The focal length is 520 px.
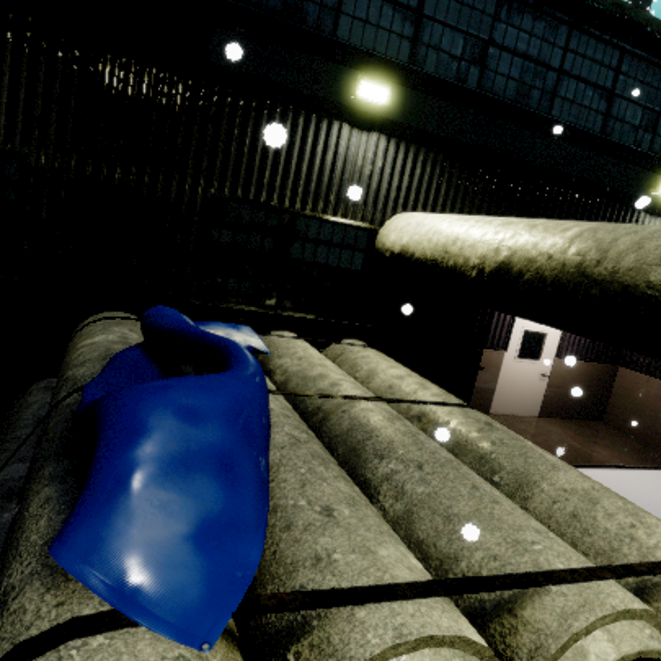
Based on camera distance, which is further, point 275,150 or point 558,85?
point 558,85

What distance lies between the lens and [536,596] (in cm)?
256

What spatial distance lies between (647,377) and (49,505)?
44.2 feet

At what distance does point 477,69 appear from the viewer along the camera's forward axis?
791cm

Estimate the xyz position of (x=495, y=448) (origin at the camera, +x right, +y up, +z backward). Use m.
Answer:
(1.40, -1.00, -4.51)

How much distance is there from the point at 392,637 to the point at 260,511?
802mm

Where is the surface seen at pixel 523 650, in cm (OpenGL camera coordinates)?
(87, -145, -241)

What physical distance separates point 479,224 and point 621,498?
3.25 metres

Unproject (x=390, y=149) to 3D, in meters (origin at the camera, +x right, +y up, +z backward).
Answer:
(0.86, 2.63, -7.54)

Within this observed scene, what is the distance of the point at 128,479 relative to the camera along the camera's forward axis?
213 centimetres

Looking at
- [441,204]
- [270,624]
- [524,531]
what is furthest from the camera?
[441,204]

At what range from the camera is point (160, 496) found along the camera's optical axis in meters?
2.13

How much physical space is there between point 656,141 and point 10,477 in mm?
11084

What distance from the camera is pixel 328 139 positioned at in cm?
717

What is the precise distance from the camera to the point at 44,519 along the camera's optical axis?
2.39 m

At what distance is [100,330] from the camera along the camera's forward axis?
5.55m

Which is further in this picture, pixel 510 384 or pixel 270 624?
pixel 510 384

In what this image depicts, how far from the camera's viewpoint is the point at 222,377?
2898 millimetres

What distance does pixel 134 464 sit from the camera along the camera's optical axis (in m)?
2.18

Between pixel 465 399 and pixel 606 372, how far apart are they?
609cm

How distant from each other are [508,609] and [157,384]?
2.06 metres

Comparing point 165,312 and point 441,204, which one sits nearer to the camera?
point 165,312

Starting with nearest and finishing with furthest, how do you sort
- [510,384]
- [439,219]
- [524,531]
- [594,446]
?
1. [524,531]
2. [439,219]
3. [594,446]
4. [510,384]
